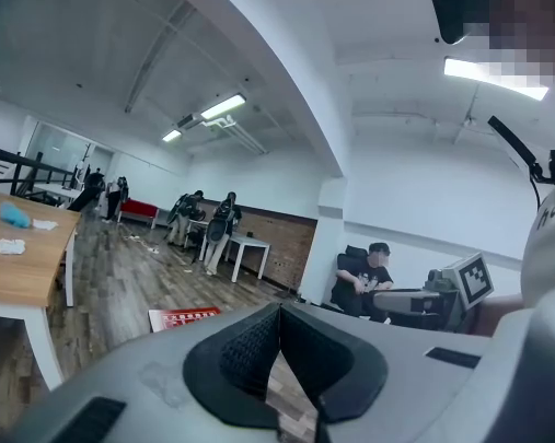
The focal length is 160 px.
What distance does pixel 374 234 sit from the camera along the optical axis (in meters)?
2.33

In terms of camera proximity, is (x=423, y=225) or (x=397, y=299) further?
(x=423, y=225)

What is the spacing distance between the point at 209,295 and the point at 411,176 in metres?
3.36

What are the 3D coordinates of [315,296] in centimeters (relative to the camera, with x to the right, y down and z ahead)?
(61.4, 120.9, 248.1)

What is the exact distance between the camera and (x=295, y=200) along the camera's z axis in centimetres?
317.6

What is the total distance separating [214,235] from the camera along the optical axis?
9.153ft

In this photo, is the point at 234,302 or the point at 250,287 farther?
the point at 250,287

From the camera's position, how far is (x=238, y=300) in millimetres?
2091

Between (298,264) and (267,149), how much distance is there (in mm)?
2757

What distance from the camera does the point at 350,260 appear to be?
209.4 centimetres

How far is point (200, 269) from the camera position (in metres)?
2.79

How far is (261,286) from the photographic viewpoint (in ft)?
9.53

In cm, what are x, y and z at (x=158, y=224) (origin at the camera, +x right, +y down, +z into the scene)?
(-419.4, 10.2, 510.8)

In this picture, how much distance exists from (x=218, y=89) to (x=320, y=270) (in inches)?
153.73

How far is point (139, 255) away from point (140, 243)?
0.83 m

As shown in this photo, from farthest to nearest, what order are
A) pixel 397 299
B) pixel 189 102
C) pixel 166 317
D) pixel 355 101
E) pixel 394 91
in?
pixel 189 102 > pixel 355 101 > pixel 394 91 > pixel 166 317 > pixel 397 299

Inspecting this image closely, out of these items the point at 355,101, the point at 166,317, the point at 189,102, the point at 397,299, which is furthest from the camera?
the point at 189,102

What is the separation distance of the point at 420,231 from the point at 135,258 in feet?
14.17

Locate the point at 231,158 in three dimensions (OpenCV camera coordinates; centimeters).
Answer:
(-131.9, -183.5, 453.0)

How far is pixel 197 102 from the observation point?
3155 mm

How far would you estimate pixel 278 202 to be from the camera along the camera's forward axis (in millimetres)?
3362

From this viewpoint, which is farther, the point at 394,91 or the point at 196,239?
the point at 196,239

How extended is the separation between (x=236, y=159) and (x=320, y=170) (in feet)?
8.10
